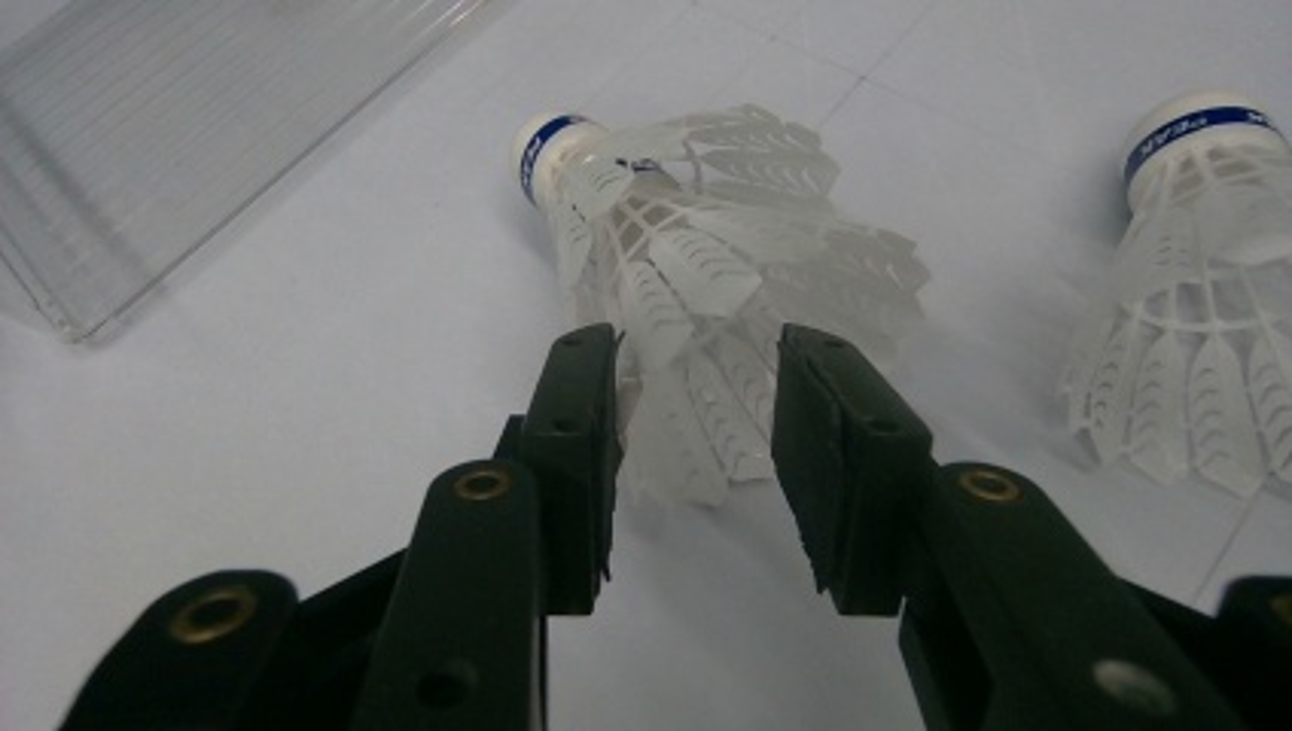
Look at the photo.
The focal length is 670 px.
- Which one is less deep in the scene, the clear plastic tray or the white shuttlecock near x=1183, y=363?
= white shuttlecock
